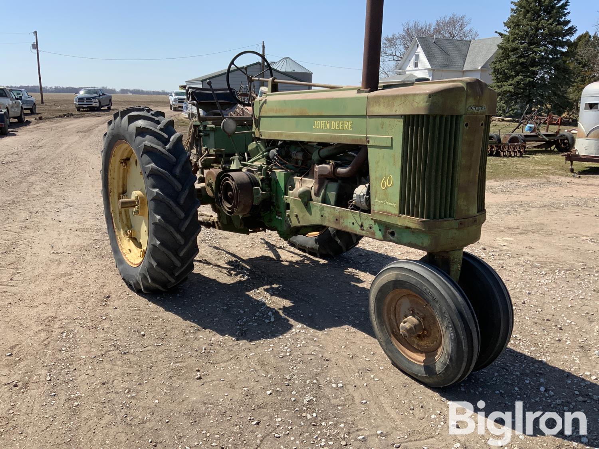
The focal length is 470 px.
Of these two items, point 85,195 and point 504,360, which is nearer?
point 504,360

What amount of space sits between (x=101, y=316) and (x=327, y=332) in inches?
77.1

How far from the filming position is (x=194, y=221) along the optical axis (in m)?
4.15

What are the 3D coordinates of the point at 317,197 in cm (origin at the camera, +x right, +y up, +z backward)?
(15, 23, -397)

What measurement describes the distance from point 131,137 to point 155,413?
258cm

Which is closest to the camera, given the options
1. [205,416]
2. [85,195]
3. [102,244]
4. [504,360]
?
[205,416]

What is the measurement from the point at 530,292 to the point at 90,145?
1477cm

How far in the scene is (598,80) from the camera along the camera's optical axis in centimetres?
2855

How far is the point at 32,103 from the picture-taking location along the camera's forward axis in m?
27.3

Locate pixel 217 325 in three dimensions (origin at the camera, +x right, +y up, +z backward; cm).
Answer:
(-70, -86, -398)

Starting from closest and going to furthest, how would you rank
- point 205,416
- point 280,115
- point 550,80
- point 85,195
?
point 205,416 → point 280,115 → point 85,195 → point 550,80

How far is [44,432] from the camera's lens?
2.70 m

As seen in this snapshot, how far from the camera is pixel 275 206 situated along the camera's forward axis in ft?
15.1

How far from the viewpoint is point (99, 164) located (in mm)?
12258

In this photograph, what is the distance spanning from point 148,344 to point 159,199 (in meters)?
1.19

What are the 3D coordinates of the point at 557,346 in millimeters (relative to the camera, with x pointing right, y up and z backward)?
(2109, -995, -3838)

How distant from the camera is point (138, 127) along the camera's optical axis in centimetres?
433

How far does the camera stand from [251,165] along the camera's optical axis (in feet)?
15.8

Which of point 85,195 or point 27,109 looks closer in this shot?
point 85,195

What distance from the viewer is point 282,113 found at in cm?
429

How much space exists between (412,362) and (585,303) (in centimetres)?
249

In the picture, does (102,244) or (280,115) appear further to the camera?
(102,244)

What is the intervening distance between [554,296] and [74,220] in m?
6.37
